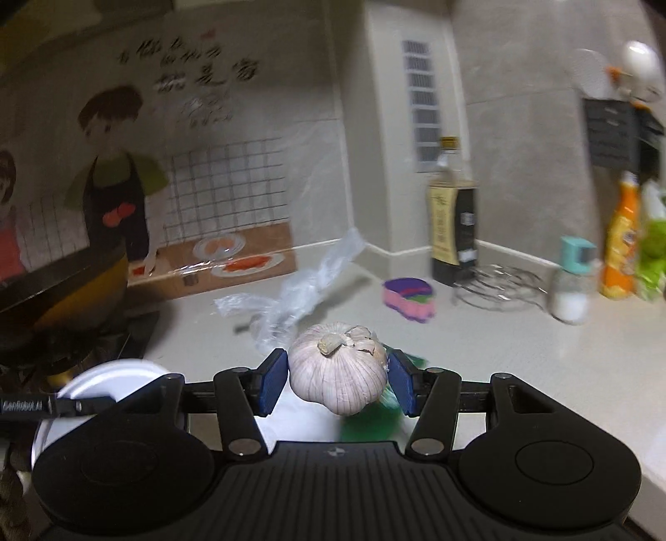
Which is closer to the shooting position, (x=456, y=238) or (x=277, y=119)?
(x=456, y=238)

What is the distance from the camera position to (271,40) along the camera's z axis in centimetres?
55.0

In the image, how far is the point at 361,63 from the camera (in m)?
0.50

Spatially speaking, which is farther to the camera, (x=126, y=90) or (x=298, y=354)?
(x=126, y=90)

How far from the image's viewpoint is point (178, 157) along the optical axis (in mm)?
575

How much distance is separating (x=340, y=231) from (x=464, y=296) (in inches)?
14.04

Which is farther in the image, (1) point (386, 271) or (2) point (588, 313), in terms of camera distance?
(1) point (386, 271)

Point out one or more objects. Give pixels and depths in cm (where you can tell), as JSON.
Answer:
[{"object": "whole garlic bulb", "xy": [338, 368], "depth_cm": 11.9}, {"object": "dark sauce bottle", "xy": [452, 217], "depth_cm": 50.3}, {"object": "salt shaker", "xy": [572, 283], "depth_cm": 35.3}, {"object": "wire rack", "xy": [504, 287]}, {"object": "bag", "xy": [291, 291], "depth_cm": 45.3}]

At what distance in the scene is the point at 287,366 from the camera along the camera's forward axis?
0.416ft

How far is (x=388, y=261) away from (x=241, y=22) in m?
0.65

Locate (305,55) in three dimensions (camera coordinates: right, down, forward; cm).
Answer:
(-7.2, -52.8, 58.8)

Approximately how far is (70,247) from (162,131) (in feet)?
1.15

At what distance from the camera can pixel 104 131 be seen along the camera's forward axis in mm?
489

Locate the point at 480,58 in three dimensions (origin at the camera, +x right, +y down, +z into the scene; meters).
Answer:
(0.277, -0.433, 0.439)

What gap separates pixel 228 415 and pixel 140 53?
2.598 ft

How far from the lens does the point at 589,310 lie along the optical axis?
38.4 centimetres

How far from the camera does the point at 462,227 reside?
0.51 m

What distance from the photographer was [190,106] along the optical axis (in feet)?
1.80
